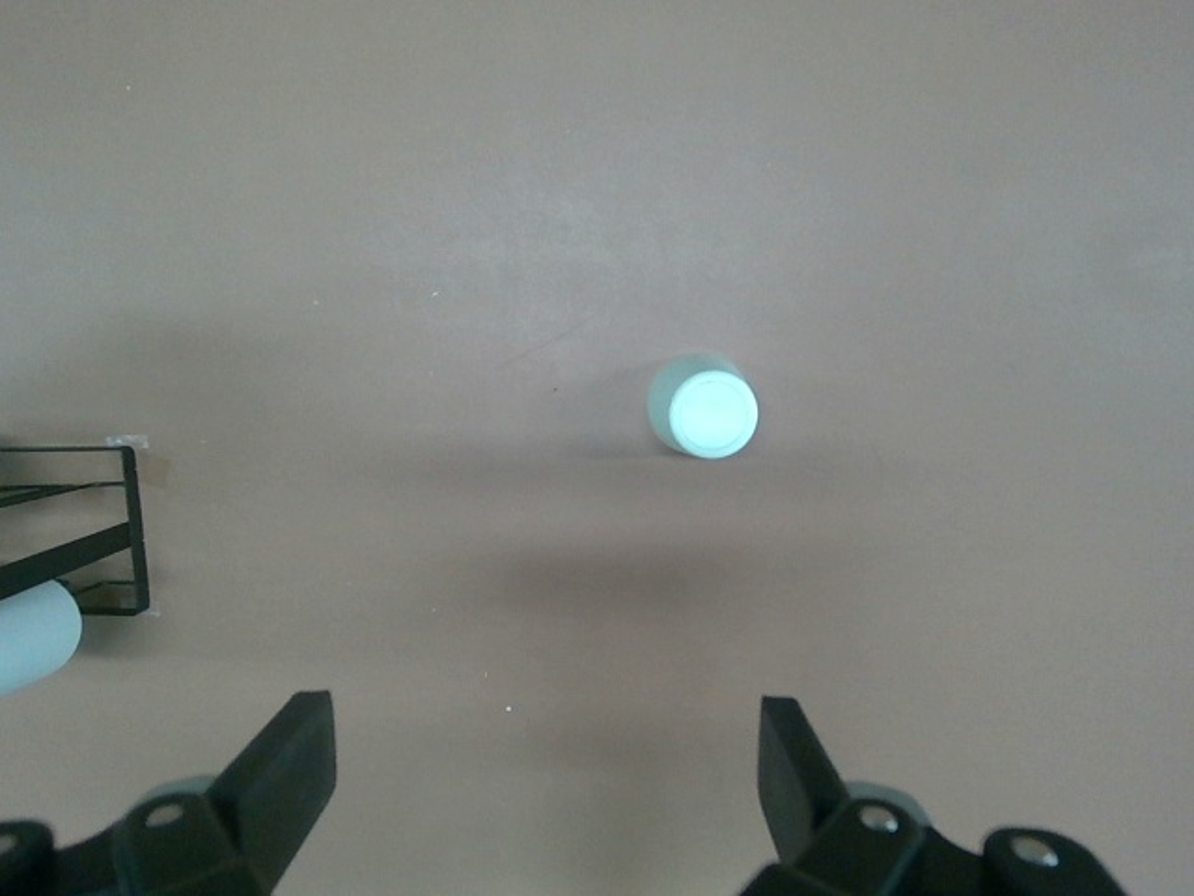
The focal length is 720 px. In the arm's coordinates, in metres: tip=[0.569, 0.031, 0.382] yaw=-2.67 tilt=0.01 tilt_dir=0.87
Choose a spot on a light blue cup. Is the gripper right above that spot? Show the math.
Light blue cup: at (702, 409)
Where the gripper would land: (588, 468)
Offset right in the image ≈ 0.072 m
Offset up in the image ≈ 0.050 m
Image right, in the arm's axes = (cos(yaw), sin(yaw)) = (cos(-2.67), sin(-2.67)) = (-0.891, -0.454)
Image up, in the arm's axes = (-sin(yaw), cos(yaw)) = (0.454, -0.891)
Move = offset right · image right + offset up · image up = 0.072 · (-0.891, -0.454) + 0.050 · (0.454, -0.891) = (-0.041, -0.077) m
Goal = tip + move = (0.569, 0.031) + (-0.041, -0.077) = (0.528, -0.046) m
Length of the move = √((-0.041)² + (-0.077)²) = 0.087 m
Lined up (within 0.02 m)? 0.087 ≥ 0.02, so no
